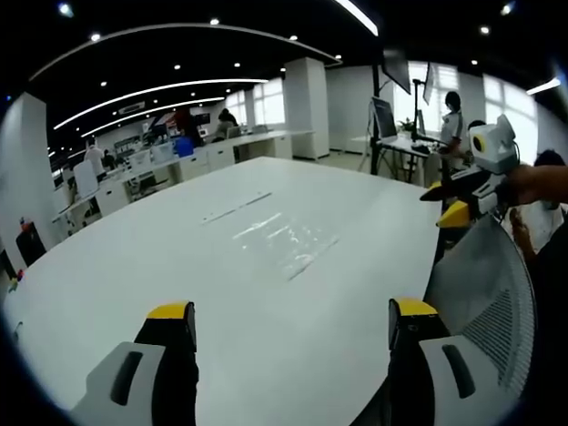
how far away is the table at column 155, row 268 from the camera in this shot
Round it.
The table at column 155, row 268 sits about 38cm away.
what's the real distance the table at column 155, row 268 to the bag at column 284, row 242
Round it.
The distance is about 33cm.
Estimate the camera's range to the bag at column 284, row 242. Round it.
Its depth is about 45cm.
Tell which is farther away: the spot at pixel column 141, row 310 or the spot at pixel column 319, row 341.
the spot at pixel column 141, row 310
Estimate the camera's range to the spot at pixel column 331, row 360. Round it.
Depth: 20cm.
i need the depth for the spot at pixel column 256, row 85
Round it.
The camera is 507cm from the spot at pixel column 256, row 85.
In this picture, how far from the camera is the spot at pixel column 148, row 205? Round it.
Depth: 78cm.
